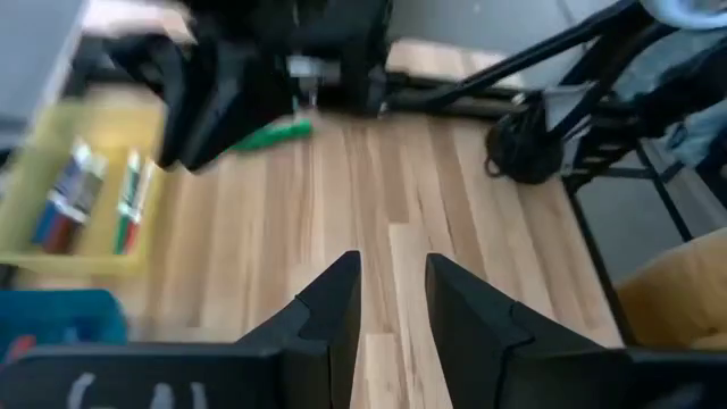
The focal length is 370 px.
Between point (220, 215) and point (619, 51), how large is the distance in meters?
0.561

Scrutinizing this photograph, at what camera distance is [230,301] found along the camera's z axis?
0.411m

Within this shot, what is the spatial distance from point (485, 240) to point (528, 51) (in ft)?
0.937

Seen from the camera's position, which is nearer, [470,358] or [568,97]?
[470,358]

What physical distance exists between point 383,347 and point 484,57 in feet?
1.983

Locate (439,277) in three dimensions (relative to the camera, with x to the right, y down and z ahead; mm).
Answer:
(18, 17, 92)

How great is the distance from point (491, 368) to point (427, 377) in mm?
393

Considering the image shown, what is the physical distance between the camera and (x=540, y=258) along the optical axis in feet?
1.764

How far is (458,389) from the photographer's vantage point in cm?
8.2

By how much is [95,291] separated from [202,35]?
0.793ft

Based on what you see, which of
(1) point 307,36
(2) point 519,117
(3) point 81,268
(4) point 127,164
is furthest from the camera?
(2) point 519,117

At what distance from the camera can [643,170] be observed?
7.382ft

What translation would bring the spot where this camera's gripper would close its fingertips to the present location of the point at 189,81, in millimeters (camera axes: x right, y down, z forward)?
(-126, -102, 131)

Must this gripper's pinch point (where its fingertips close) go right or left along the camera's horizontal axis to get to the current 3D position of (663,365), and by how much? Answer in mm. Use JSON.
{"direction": "right", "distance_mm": 19}

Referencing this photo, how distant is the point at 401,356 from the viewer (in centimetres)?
42.5

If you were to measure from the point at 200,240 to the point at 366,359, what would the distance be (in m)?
0.239

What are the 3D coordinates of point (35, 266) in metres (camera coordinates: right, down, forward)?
(-0.300, 0.053, 0.331)

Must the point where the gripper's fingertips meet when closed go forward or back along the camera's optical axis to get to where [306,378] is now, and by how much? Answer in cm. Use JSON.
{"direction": "back", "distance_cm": 6.9}

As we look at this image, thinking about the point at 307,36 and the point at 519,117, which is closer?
the point at 307,36

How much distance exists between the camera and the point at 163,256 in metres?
0.419

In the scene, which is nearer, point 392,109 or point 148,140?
point 148,140

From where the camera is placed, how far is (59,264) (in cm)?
33.2

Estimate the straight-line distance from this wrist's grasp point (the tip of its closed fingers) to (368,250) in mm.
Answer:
373

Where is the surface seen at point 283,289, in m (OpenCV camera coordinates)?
(-0.097, 0.095, 0.432)

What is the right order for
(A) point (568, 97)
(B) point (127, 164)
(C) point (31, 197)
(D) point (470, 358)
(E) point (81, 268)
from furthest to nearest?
(A) point (568, 97) → (B) point (127, 164) → (C) point (31, 197) → (E) point (81, 268) → (D) point (470, 358)

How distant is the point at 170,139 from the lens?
227 mm

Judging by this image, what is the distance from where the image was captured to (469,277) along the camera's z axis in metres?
0.088
